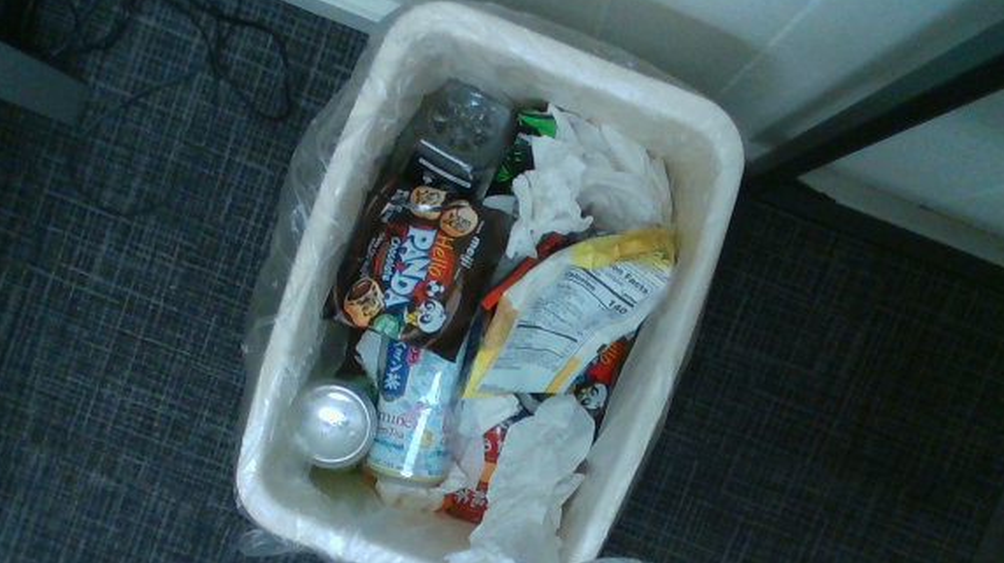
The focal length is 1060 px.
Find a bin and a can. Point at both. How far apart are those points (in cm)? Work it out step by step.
Bin: at (444, 39), depth ~ 60.0 cm
Can: at (336, 425), depth ~ 65.8 cm
Offset across the image ~ 22.9 cm
Depth offset = 65.8 - 60.0 = 5.8 cm
Total distance = sqrt(offset across the image**2 + depth offset**2) = sqrt(22.9**2 + 5.8**2) = 23.6 cm
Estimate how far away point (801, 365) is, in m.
0.941
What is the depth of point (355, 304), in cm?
64.2
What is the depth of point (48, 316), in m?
0.930
